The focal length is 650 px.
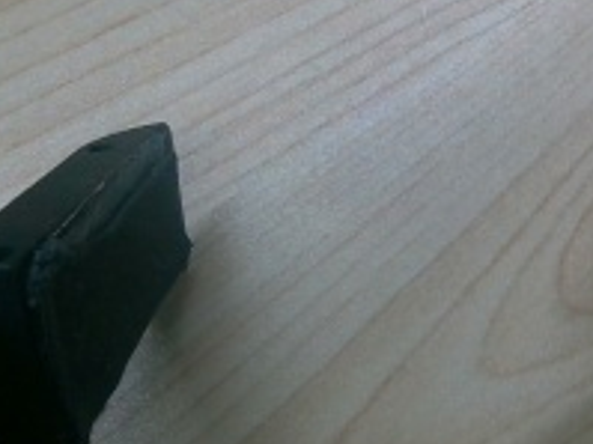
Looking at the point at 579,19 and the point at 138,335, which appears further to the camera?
the point at 579,19

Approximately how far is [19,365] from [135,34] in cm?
7.3

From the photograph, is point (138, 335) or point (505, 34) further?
point (505, 34)

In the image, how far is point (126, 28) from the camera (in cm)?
12.3

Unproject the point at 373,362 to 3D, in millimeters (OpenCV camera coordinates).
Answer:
(12, 20, 96)

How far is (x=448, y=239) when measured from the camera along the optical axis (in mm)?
100

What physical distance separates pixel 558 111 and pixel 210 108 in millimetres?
60

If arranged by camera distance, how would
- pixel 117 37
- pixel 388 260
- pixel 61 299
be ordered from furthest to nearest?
pixel 117 37, pixel 388 260, pixel 61 299

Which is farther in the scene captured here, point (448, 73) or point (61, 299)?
point (448, 73)

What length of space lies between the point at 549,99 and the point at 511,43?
0.013m

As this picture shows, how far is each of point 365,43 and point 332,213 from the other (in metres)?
0.033

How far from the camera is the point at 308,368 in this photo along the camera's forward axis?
97 millimetres

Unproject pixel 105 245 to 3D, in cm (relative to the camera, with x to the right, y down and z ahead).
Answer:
(-2.0, 0.2, 7.5)

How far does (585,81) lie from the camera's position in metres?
0.106

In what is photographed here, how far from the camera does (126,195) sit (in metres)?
0.080

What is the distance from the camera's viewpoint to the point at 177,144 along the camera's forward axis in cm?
11.3

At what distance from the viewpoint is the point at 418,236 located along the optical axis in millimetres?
101

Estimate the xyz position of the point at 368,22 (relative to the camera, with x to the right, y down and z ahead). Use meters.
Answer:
(0.013, -0.037, 0.116)

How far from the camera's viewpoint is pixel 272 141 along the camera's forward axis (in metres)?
0.111

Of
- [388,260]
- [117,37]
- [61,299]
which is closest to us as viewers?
[61,299]

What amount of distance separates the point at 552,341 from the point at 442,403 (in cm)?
1.9

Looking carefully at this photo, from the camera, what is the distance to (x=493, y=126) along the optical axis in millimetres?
105

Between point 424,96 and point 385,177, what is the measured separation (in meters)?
0.017
